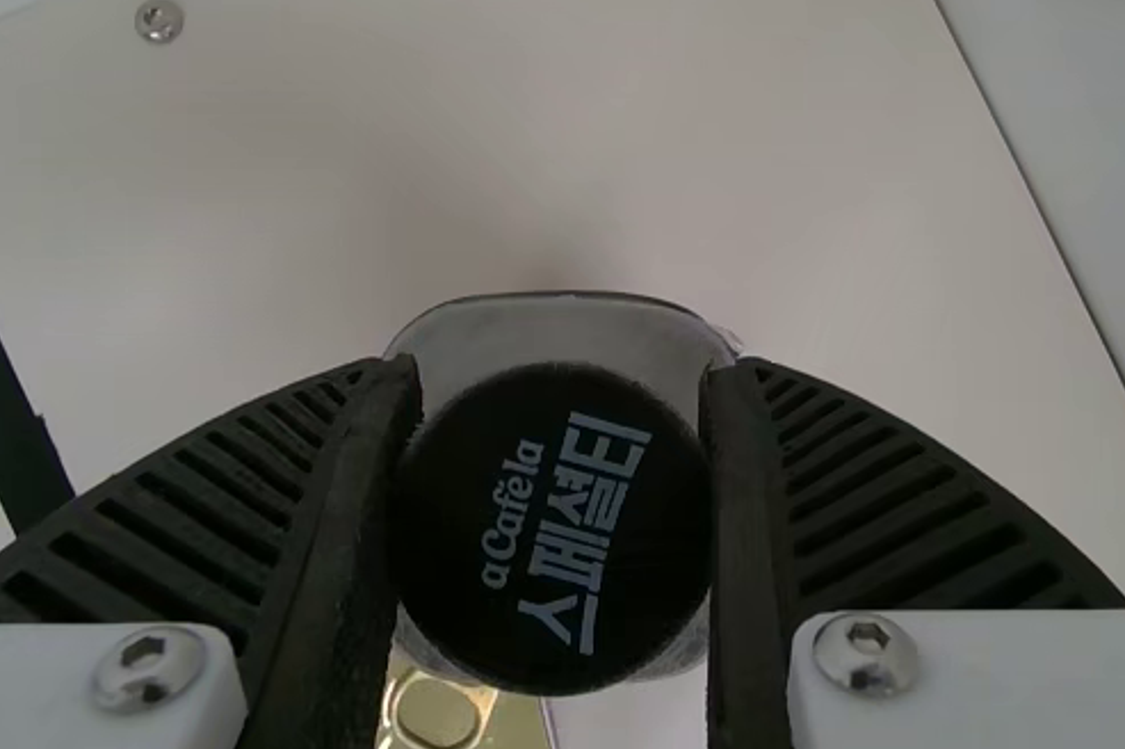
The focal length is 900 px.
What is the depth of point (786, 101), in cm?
28.2
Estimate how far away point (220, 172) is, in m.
0.267
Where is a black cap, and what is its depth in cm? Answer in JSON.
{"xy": [551, 526], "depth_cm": 9.7}
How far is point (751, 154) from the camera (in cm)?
28.0
